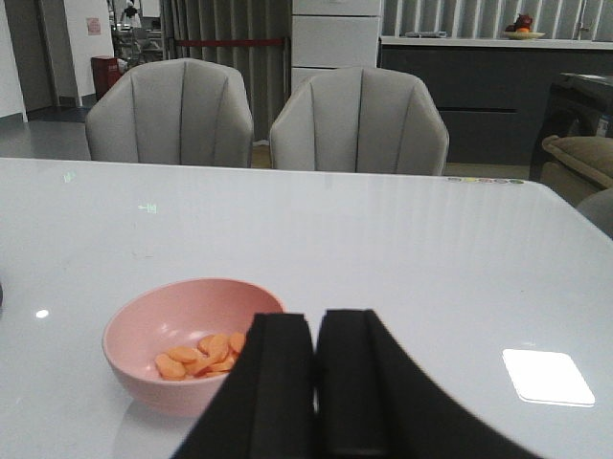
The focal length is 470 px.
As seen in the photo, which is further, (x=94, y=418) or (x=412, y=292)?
(x=412, y=292)

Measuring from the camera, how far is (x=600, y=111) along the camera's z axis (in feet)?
5.610

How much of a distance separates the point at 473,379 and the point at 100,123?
4.076 feet

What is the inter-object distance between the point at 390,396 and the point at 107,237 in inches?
24.13

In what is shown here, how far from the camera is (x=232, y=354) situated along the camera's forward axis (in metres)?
0.391

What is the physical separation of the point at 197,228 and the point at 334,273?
0.223m

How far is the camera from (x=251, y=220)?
696mm

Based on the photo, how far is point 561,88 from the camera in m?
2.040

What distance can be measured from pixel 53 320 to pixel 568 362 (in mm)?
476

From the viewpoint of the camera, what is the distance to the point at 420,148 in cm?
125.7

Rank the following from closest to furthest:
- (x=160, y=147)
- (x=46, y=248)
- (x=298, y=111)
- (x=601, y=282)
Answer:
(x=601, y=282) → (x=46, y=248) → (x=298, y=111) → (x=160, y=147)

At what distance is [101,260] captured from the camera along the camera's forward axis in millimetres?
572

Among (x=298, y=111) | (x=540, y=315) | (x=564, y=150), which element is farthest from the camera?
(x=564, y=150)

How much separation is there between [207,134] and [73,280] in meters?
0.927

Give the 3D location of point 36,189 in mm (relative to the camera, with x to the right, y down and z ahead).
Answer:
(-449, -49, 801)

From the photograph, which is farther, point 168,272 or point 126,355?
point 168,272

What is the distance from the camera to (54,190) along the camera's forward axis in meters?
0.797

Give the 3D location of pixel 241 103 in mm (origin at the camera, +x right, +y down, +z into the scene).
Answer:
(-174, -323, 1326)

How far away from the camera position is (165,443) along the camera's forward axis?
32.9cm

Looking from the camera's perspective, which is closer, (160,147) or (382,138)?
(382,138)

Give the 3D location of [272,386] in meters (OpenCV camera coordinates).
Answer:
(-0.006, 0.032, 0.090)

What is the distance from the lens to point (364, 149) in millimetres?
1354

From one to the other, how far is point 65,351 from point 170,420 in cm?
13.5
